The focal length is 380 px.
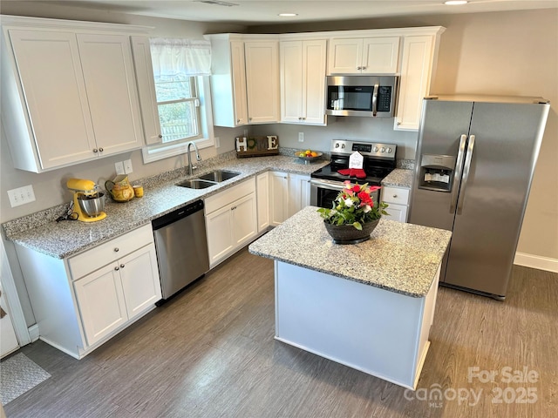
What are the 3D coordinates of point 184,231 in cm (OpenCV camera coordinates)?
(-83, 19, 330)

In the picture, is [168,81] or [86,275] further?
[168,81]

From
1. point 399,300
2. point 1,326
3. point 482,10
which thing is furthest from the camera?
point 482,10

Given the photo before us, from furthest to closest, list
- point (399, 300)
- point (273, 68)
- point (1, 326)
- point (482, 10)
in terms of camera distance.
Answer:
1. point (273, 68)
2. point (482, 10)
3. point (1, 326)
4. point (399, 300)

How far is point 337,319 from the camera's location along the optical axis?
8.24 feet

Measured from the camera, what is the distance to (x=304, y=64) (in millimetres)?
4074

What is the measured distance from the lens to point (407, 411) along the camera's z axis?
90.0 inches

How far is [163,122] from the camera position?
3.83 m

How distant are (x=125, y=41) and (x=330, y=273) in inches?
90.8

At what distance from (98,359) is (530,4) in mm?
4230

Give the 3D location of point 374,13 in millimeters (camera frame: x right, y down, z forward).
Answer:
(848, -1739, 3354)

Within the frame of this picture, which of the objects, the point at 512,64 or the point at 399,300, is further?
the point at 512,64

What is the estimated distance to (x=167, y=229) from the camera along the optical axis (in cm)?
312

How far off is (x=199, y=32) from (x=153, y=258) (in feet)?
7.82

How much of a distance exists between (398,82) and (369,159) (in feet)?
3.03

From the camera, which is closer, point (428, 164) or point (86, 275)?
point (86, 275)

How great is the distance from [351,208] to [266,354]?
4.17 feet

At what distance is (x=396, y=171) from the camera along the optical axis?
4.09 meters

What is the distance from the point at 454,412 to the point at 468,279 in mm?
1451

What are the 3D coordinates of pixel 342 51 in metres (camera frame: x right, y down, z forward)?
(0.64, -1.60, 3.83)

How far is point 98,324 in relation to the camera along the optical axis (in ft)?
8.91

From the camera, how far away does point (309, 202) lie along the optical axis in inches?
166

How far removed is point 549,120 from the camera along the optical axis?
3.45m
